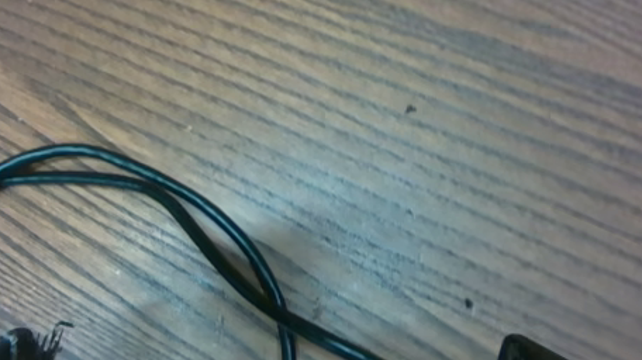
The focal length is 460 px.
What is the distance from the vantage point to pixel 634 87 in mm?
187

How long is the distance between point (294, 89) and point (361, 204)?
0.162 feet

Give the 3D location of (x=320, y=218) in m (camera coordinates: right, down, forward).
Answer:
(-0.001, 0.014, 0.162)

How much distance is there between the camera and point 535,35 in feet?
0.615

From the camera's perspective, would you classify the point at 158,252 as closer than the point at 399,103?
Yes

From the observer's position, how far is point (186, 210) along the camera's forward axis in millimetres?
158

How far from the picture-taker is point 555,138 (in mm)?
179

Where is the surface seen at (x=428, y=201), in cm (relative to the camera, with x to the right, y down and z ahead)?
(3.8, 0.8, 16.8)

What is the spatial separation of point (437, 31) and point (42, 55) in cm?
15.2

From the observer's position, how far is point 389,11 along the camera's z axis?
0.183m

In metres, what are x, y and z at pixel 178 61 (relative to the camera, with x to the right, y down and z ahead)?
(-0.054, -0.045, 0.169)

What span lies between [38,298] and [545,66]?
0.204m

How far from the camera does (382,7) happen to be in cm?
18.3

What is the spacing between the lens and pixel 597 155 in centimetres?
17.9

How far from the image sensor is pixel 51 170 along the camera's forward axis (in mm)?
155

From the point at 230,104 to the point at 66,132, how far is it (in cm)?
6.1

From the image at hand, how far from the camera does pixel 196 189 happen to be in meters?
0.160

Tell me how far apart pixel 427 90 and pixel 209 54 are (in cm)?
8.4

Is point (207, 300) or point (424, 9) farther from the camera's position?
point (424, 9)
